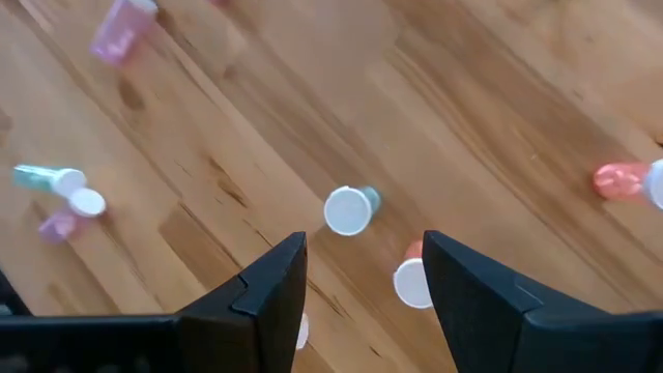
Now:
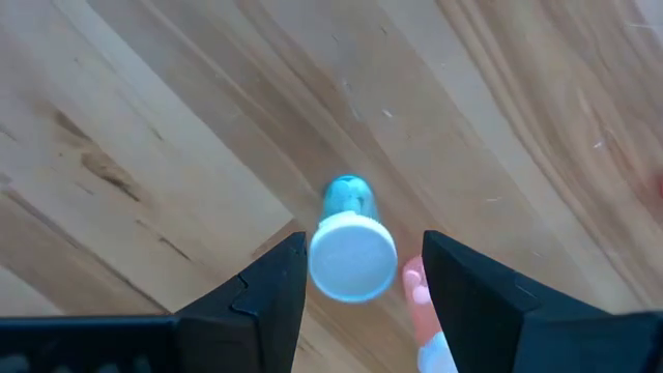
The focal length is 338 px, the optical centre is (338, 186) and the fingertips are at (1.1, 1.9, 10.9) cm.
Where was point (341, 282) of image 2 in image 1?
[342, 222]
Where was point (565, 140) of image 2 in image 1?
[509, 156]
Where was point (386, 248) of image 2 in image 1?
[363, 202]
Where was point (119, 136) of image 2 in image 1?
[238, 169]
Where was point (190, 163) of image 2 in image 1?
[274, 183]
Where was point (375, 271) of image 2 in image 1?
[361, 217]
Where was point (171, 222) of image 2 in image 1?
[261, 220]
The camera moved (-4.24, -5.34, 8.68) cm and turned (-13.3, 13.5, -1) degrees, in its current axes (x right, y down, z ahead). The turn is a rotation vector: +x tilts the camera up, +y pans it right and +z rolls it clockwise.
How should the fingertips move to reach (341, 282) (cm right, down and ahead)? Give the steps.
Same point in image 1: (342, 222)
Lens distortion: small
Corrected for the turn = (342, 222) rotated by (13.3, -13.5, 1) degrees = (261, 142)
Disparity in y = 142 − 282 = -140 px
Pixels from centre = 142 − 186 = -44 px
Depth = (focal length × move down − pixels from centre × move ahead) / disparity = (338 × (-5.34) − (-44) × 8.68) / (-140) = (-1804.92 − (-381.92)) / (-140) = -1423 / (-140) = 10.2 cm
Right of the camera = (x − centre x) × depth / focal length = (341 − 338) × 10.2 / 338 = 0.1 cm
Down from the camera = (y − centre y) × depth / focal length = (282 − 186) × 10.2 / 338 = 2.9 cm
From the fingertips = (right, down, depth) − fingertips = (0.1, 2.9, 10.2) − (1.1, 1.9, 10.9) = (-1.0, 1.0, -0.7) cm
Would the fingertips close on that exact spot? yes
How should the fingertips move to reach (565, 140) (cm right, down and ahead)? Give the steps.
Same point in image 1: (509, 156)
Lens distortion: small
Corrected for the turn = (509, 156) rotated by (13.3, -13.5, 1) degrees = (424, 82)
Disparity in x = 424 − 565 = -141 px
Pixels from centre = 424 − 338 = 86 px
Depth = (focal length × move right − pixels from centre × move ahead) / disparity = (338 × (-4.24) − 86 × 8.68) / (-141) = (-1433.12 − 746.48) / (-141) = -2179.6 / (-141) = 15.5 cm
Right of the camera = (x − centre x) × depth / focal length = (565 − 338) × 15.5 / 338 = 10.4 cm
Down from the camera = (y − centre y) × depth / focal length = (140 − 186) × 15.5 / 338 = -2.1 cm
From the fingertips = (right, down, depth) − fingertips = (10.4, -2.1, 15.5) − (1.1, 1.9, 10.9) = (9.3, -4.0, 4.6) cm
Would the fingertips close on that exact spot? no
